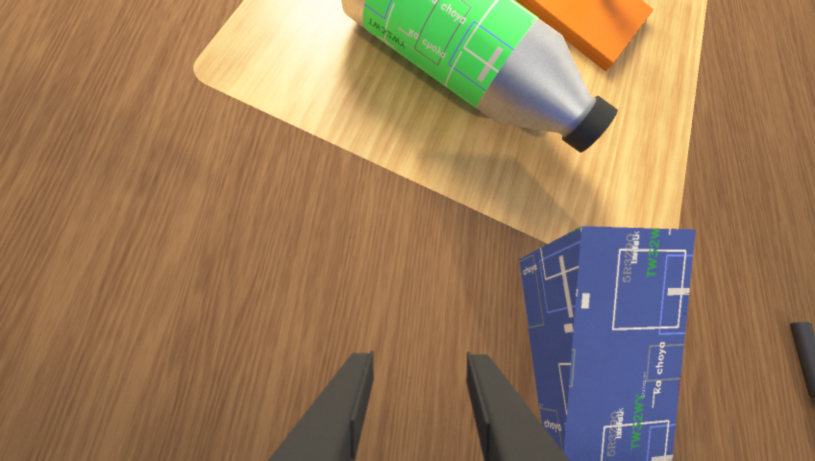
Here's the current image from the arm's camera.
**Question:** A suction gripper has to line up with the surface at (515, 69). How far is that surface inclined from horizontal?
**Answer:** 46°

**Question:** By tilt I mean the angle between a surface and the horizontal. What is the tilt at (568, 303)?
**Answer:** 90°

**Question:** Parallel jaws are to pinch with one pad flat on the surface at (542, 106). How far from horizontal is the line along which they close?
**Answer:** 24°

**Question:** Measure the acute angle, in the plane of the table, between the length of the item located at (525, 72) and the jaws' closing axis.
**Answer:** 33°

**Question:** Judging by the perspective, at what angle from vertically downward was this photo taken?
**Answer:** 23°

